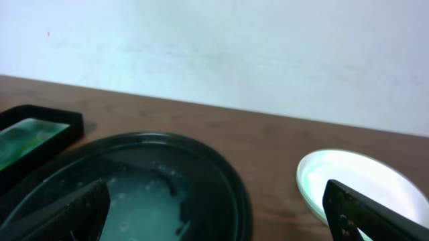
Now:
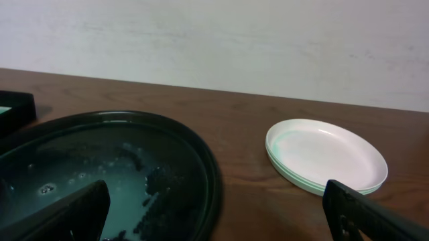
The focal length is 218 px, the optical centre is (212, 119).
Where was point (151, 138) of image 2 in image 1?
[184, 161]
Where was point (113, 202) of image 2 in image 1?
[149, 227]
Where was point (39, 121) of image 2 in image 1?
[86, 138]
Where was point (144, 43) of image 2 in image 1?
[180, 65]
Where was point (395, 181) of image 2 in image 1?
out of view
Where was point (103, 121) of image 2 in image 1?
[142, 141]
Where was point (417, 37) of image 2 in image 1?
out of view
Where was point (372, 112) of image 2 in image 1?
[418, 143]
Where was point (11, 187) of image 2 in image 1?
hidden
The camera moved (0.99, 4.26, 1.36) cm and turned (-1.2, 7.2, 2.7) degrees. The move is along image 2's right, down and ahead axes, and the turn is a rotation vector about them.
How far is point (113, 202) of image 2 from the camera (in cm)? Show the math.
Same point in image 1: (149, 227)
Lens distortion: small
Corrected for the turn = (149, 227) rotated by (1.2, -7.2, -2.7) degrees = (124, 230)
Disparity in y = 230 - 202 = 28 px
Pixels from centre = 230 - 119 = 111 px
Depth = (focal length * move down - pixels from centre * move ahead) / disparity = (218 * 4.26 - 111 * 1.36) / 28 = (928.68 - 150.96) / 28 = 777.72 / 28 = 27.8 cm
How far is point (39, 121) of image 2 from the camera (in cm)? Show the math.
Same point in image 1: (86, 138)
Lens distortion: small
Corrected for the turn = (86, 138) rotated by (1.2, -7.2, -2.7) degrees = (48, 142)
Disparity in y = 142 - 121 = 21 px
Pixels from centre = 142 - 119 = 23 px
Depth = (focal length * move down - pixels from centre * move ahead) / disparity = (218 * 4.26 - 23 * 1.36) / 21 = (928.68 - 31.28) / 21 = 897.4 / 21 = 42.7 cm
